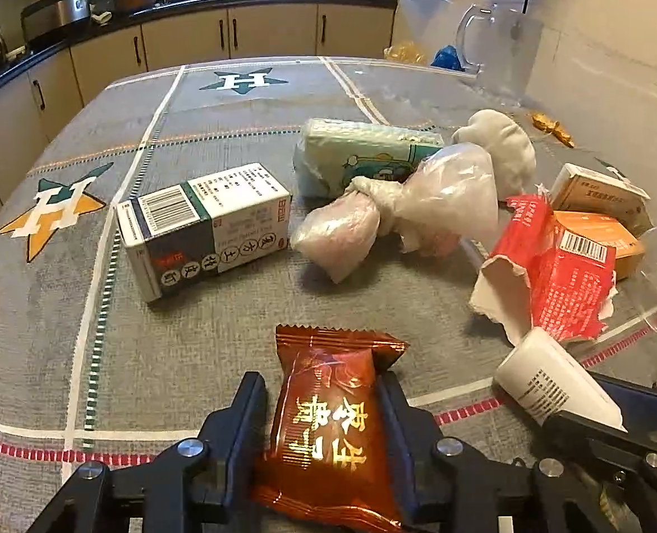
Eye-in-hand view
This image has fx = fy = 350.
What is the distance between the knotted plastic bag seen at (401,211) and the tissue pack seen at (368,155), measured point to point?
approx. 3.7 centimeters
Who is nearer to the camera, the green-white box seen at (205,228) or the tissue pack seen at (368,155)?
the green-white box
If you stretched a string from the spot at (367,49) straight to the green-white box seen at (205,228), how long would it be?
approx. 152.4 centimeters
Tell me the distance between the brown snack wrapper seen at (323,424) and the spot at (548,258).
approx. 14.1 centimeters
